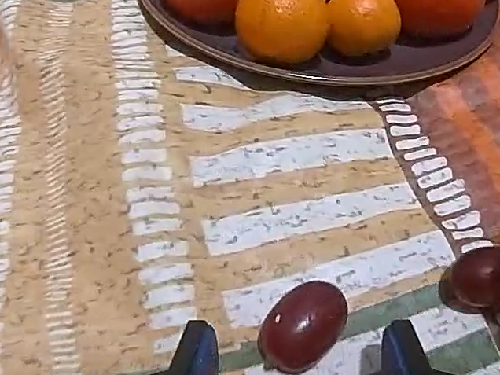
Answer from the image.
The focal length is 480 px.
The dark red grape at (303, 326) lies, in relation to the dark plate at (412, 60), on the left side of it in the image.
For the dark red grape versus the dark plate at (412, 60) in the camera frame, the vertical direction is down.
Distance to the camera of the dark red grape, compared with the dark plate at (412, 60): closer.
